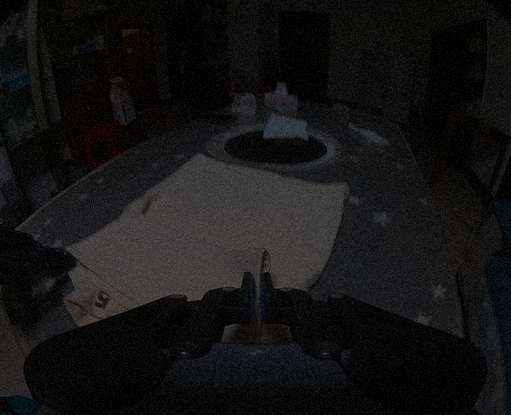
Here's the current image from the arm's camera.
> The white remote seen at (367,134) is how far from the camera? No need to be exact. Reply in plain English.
Around 0.6 m.
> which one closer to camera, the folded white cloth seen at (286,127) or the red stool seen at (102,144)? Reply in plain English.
The folded white cloth, I think.
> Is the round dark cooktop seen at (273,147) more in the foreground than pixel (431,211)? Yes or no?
no
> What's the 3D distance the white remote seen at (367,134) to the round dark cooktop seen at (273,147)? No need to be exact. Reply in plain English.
0.3 m or so.
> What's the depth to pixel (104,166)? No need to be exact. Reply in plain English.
It's about 0.5 m away.
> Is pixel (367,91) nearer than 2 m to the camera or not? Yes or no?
no
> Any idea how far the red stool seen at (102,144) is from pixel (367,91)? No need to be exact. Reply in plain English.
The distance is about 4.4 m.
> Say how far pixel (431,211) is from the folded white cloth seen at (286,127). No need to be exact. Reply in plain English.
~0.4 m
